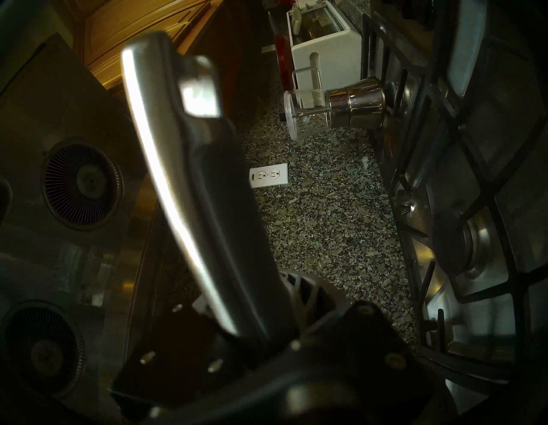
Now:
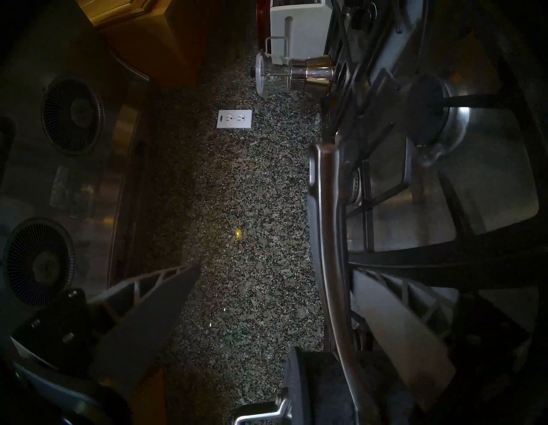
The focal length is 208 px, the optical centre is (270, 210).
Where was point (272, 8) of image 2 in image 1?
[293, 47]
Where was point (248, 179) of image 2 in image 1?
[291, 246]
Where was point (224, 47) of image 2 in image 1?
[250, 106]
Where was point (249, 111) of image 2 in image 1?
[284, 165]
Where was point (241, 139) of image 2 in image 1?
[278, 197]
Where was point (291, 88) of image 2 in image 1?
[331, 125]
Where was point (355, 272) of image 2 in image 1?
on the gripper
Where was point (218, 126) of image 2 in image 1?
[250, 186]
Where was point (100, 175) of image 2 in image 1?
[116, 251]
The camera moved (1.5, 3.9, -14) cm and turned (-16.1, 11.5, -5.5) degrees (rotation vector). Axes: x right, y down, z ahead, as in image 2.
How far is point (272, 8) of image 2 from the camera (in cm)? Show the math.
In image 1: (293, 47)
Lens distortion: too large to triangulate
Depth by eye ≈ 50.4 cm
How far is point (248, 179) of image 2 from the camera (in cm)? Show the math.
In image 1: (291, 246)
Lens distortion: small
Corrected for the turn = (291, 246) rotated by (16.1, -11.5, 5.5) degrees = (248, 187)
Disparity in y = 187 - 179 = 8 px, too small to triangulate
Depth by eye ≈ 61.7 cm
